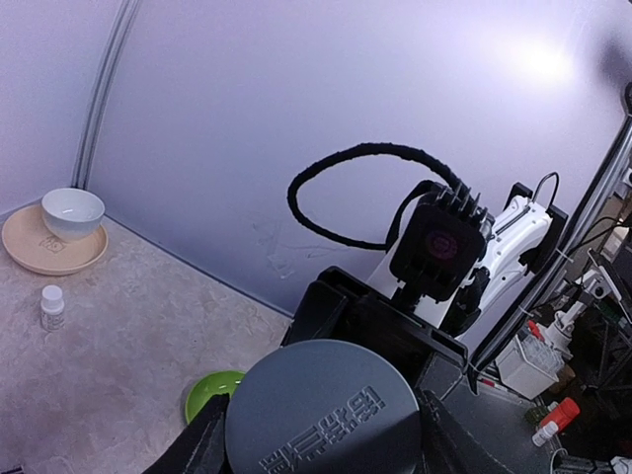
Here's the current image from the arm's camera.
### Order point column 65, row 46 and point column 87, row 374 by distance to the camera: which is closest?
Point column 87, row 374

### Point column 246, row 112 — depth? Roughly is fine. Say it as you would aloud.
Six hundred ten millimetres

### What's the camera's distance to point column 75, row 338? Roughly is fine. Say it as you would aloud.
Three hundred seventy-eight millimetres

### Any idea how far point column 75, row 338 is from point column 497, row 32? Roughly is fine. Say it as you would aloud.
Eight hundred twenty-three millimetres

### For this image, is point column 497, row 32 less than 300 millimetres away from the camera?
No

### Need the closer of point column 295, row 229 and point column 289, row 64 to the camera.
Point column 289, row 64

